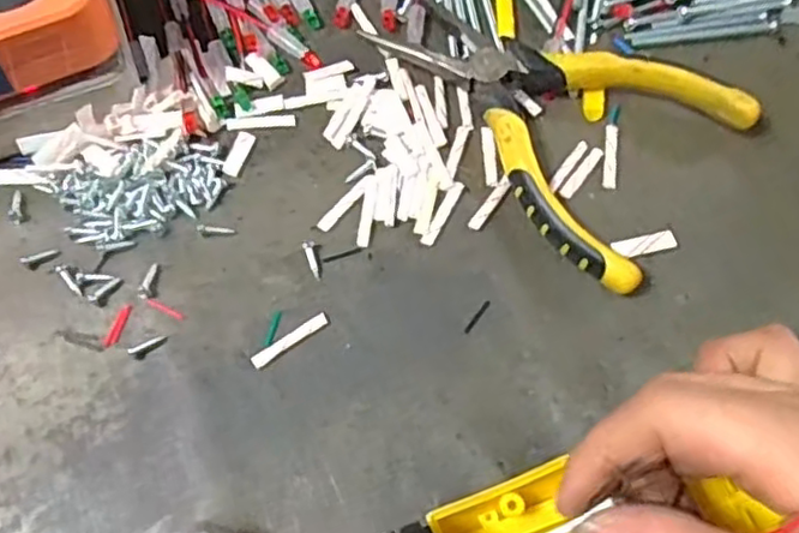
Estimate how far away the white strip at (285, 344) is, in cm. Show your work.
Edge pixels: (253, 365), (327, 316)
Physical size ≈ 3.2 cm
Apparent size = sqrt((327 - 253)^2 + (365 - 316)^2) = 89 px
Focal length ≈ 760 px
Depth = focal length * physical size / apparent size = 760 * 3.2 / 89 = 27.3 cm
